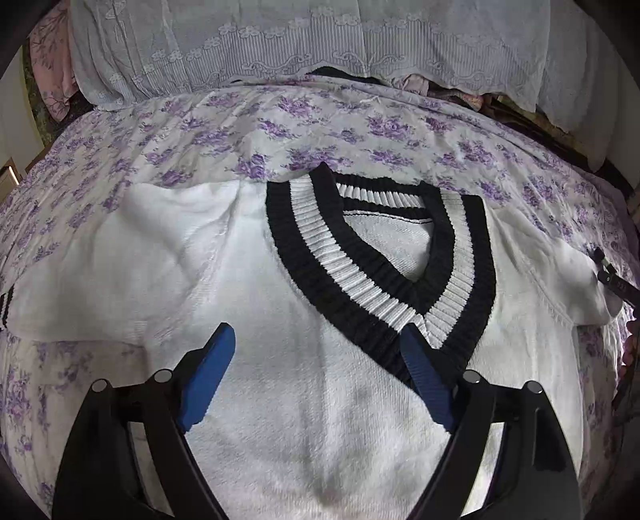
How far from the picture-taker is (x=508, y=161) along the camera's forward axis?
1.020ft

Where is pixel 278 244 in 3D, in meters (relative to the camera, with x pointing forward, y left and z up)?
(0.190, 0.030, 0.014)

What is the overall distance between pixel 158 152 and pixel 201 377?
0.340 meters

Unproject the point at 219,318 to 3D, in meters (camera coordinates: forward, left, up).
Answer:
(0.141, 0.060, -0.035)

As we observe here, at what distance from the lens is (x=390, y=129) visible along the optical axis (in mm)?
345

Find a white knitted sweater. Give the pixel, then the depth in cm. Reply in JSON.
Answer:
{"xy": [288, 360], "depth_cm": 13.6}

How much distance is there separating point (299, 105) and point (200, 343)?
0.392 meters

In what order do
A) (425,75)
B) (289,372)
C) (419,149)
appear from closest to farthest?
(289,372) → (419,149) → (425,75)

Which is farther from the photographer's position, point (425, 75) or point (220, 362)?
point (425, 75)

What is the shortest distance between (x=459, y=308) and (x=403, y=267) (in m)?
0.056

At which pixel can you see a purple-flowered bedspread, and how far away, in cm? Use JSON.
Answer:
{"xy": [304, 128], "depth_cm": 32.9}

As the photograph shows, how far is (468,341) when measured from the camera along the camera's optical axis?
143mm

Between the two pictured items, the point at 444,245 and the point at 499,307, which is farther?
the point at 444,245

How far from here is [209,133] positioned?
0.294m

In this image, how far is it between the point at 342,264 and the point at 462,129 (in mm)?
372

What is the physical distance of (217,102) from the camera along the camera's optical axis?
369mm

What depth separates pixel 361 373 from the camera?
13.3 cm

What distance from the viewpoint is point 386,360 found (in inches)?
5.43

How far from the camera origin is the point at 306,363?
0.136 meters
